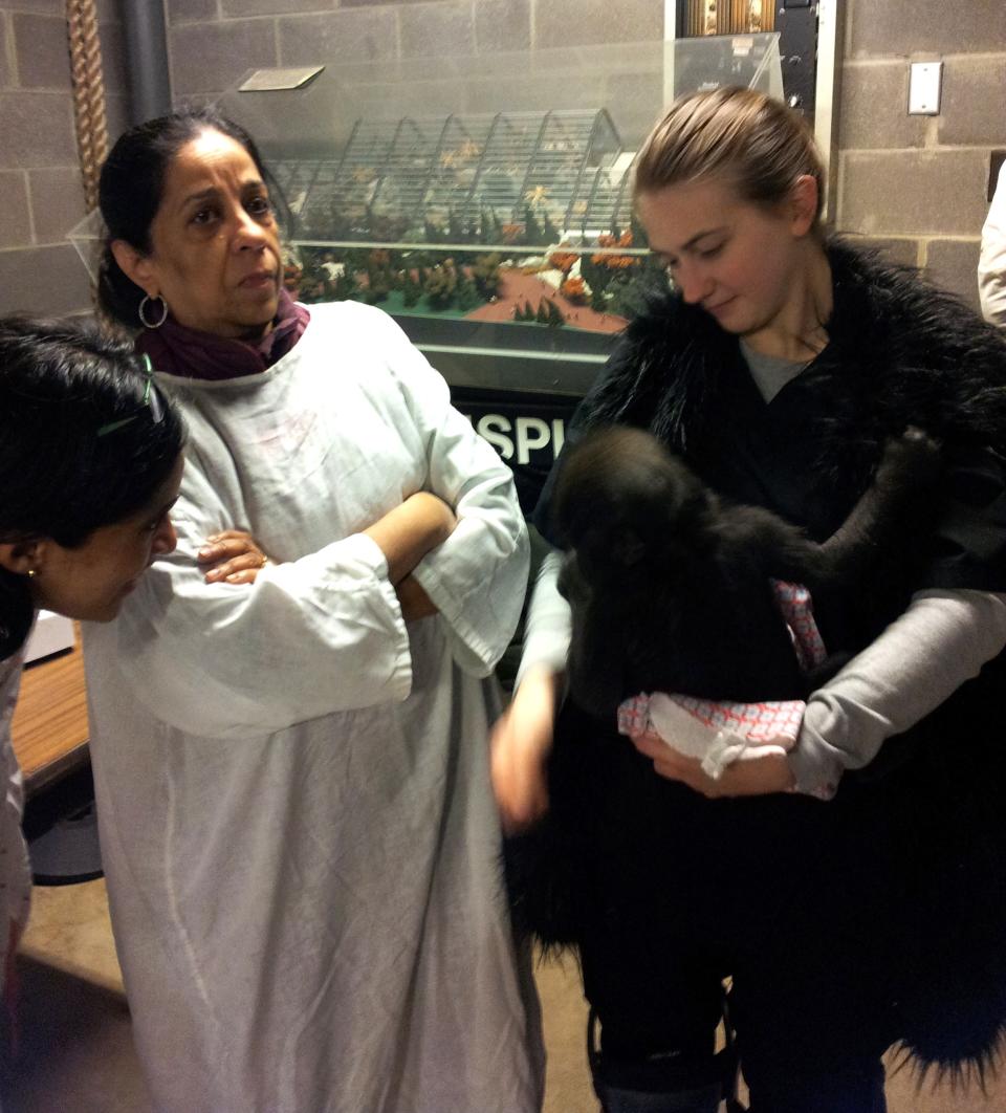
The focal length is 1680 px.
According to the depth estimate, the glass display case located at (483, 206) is 9.4 feet from the camera.
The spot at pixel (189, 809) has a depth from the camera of 6.1 feet.
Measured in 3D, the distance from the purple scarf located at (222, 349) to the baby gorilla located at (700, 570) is 2.0 feet.
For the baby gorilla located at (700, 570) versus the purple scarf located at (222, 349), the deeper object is the purple scarf.
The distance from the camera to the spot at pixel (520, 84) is 9.7 feet.
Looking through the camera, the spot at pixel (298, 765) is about 6.1 feet away.
